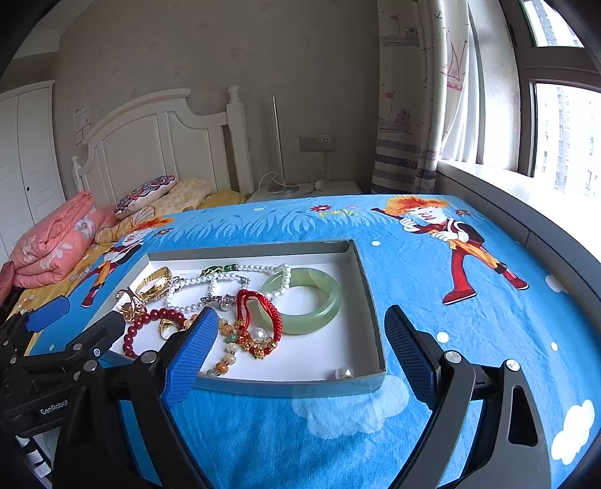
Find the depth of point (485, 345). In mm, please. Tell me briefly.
About 146 mm from the camera.
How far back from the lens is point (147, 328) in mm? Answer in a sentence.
The camera is 197 mm from point (147, 328).
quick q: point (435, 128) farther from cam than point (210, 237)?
Yes.
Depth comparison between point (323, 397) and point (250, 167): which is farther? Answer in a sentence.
Point (250, 167) is the farther one.
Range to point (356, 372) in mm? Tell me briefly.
Estimated at 152 mm.
